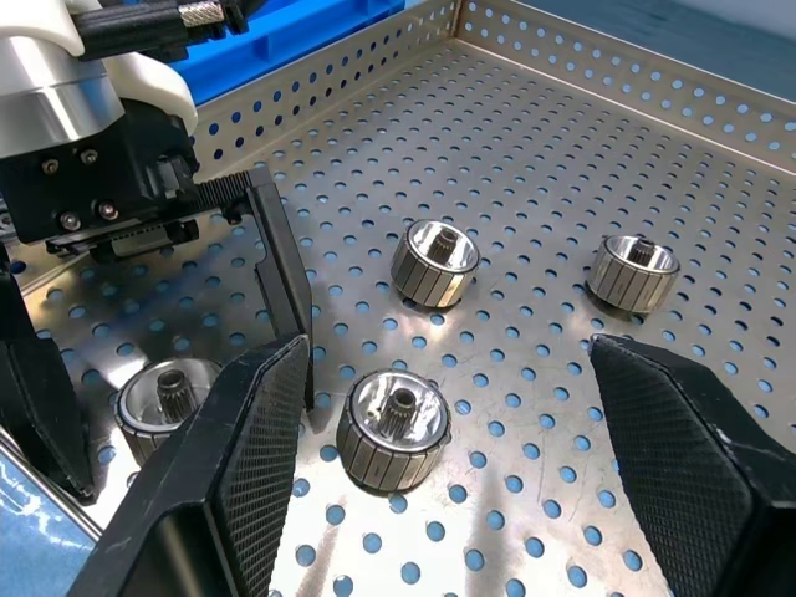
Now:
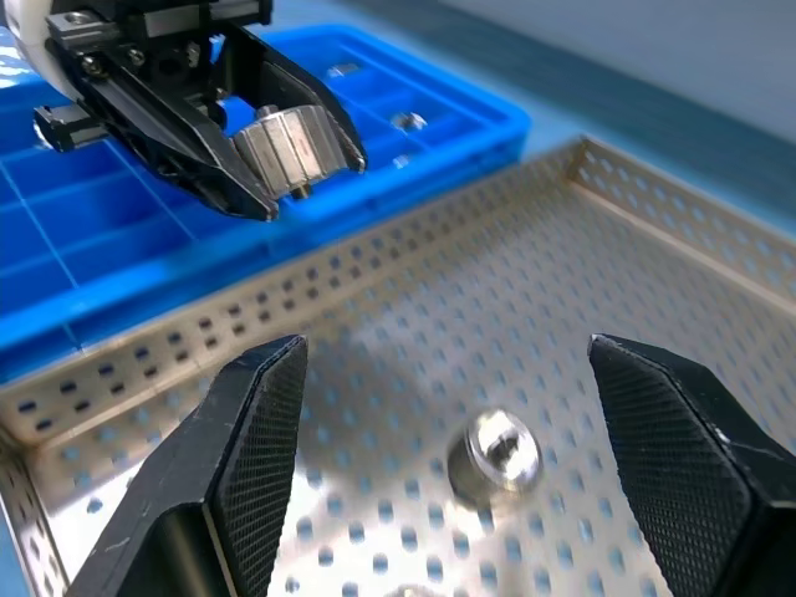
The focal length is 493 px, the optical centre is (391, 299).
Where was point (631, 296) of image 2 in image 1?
[527, 126]
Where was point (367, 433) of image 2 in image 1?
[306, 265]
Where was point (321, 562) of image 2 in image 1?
hidden
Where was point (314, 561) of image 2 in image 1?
hidden
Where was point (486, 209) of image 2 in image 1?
[380, 64]
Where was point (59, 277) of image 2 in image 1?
out of view
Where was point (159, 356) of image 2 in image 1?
hidden
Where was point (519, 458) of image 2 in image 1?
[455, 254]
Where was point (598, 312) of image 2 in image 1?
[501, 142]
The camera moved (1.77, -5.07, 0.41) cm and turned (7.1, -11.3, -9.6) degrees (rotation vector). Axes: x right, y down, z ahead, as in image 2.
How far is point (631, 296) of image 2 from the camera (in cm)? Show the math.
In image 1: (527, 126)
Lens distortion: small
With the camera's turn undone = (527, 126) rotated by (-7.1, 11.3, 9.6) degrees = (656, 215)
Parallax in y = 215 - 296 = -81 px
Pixels from centre = 215 - 299 = -84 px
Depth = (focal length × move down - pixels from centre × move ahead) / parallax = (493 × (-5.07) - (-84) × 0.41) / (-81) = (-2499.51 - (-34.44)) / (-81) = -2465.07 / (-81) = 30.4 cm
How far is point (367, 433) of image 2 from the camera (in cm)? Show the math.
In image 1: (306, 265)
Lens distortion: small
With the camera's turn undone = (306, 265) rotated by (-7.1, 11.3, 9.6) degrees = (405, 321)
Parallax in y = 321 - 433 = -112 px
Pixels from centre = 321 - 299 = 22 px
Depth = (focal length × move down - pixels from centre × move ahead) / parallax = (493 × (-5.07) - 22 × 0.41) / (-112) = (-2499.51 - 9.02) / (-112) = -2508.53 / (-112) = 22.4 cm
